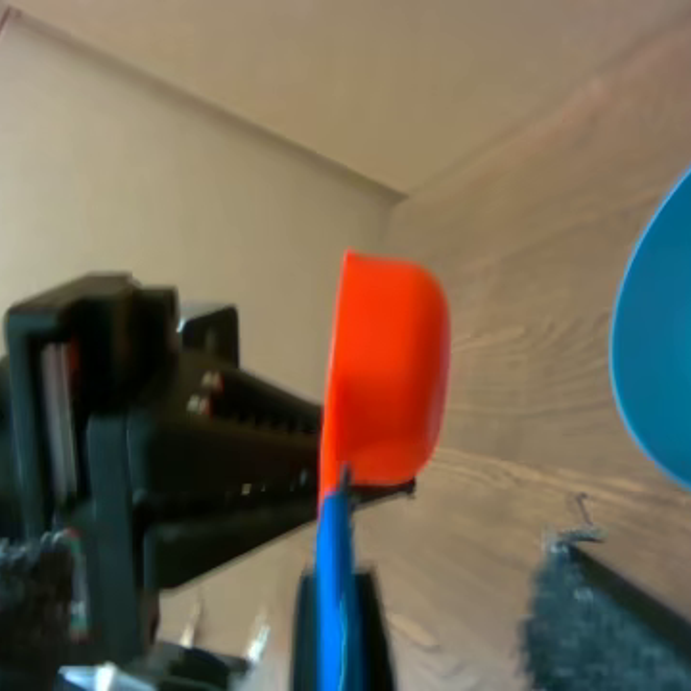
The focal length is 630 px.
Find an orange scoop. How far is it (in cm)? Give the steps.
Position in the image: (386, 381)
Edge pixels: (374, 485), (401, 262)
Span in the image = sqrt((401 - 374)^2 + (485 - 262)^2) = 225 px
Actual span ≈ 5.4 cm
Depth = focal length * actual span / span in the image = 630 * 5.4 / 225 = 15.1 cm
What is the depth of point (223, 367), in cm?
19.6
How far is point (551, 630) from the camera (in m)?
0.087
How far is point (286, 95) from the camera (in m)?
0.775
